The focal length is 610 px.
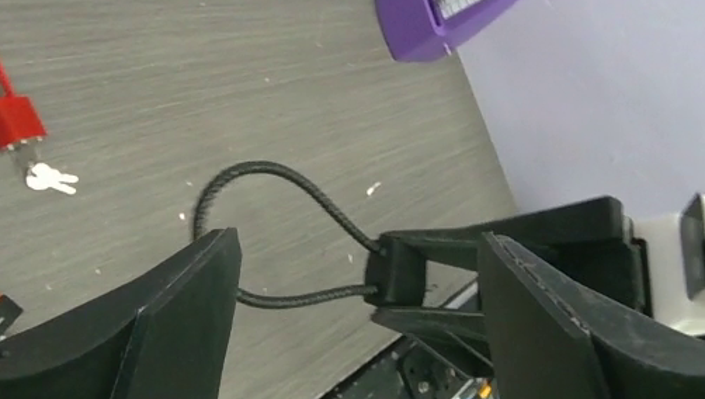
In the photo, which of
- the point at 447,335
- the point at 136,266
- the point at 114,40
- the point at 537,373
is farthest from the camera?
the point at 114,40

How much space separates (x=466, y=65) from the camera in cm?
89.9

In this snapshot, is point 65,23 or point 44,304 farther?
point 65,23

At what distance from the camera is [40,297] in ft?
1.335

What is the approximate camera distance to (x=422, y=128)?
2.492ft

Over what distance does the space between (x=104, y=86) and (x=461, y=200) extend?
0.464m

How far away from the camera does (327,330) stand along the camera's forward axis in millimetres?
573

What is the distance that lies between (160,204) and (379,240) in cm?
23.4

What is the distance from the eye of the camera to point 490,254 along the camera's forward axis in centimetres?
12.9

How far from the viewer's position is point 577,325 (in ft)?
0.275

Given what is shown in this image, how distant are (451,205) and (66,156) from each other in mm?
463

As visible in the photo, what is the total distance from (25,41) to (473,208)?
55.1cm

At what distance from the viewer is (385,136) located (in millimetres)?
704

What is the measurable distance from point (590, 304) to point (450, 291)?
618mm

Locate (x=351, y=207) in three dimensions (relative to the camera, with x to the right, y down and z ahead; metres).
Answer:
(0.000, 0.007, 0.634)

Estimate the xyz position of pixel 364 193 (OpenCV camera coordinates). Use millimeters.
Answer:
(13, -8, 654)

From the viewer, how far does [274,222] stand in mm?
558

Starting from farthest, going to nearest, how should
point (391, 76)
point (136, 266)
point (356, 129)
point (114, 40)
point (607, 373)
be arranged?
point (391, 76)
point (356, 129)
point (114, 40)
point (136, 266)
point (607, 373)

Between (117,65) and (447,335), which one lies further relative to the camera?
(117,65)

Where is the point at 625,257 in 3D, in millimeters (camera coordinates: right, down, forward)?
(132, 28, 290)

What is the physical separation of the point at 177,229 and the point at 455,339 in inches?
10.32

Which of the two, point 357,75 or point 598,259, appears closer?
point 598,259

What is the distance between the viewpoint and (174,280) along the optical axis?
105 millimetres
